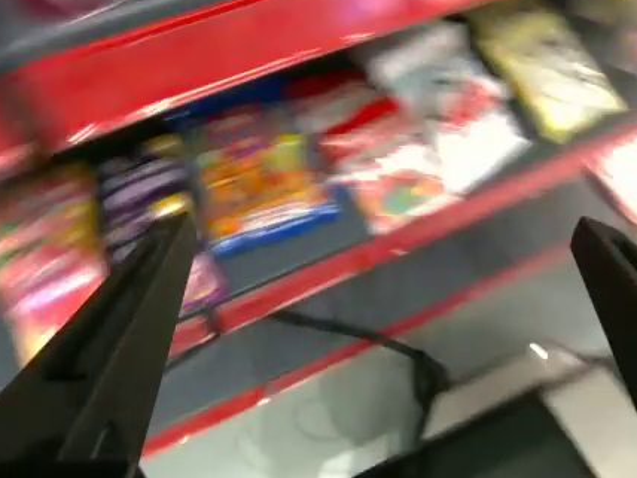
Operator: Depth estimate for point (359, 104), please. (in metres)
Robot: approximately 0.68 m
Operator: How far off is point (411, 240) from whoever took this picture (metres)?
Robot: approximately 0.67 m
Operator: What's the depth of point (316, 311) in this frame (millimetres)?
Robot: approximately 1016 mm
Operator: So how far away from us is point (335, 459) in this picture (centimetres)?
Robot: approximately 104 cm
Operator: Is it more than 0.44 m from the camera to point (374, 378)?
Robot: yep
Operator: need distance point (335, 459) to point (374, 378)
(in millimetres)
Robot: approximately 190 mm
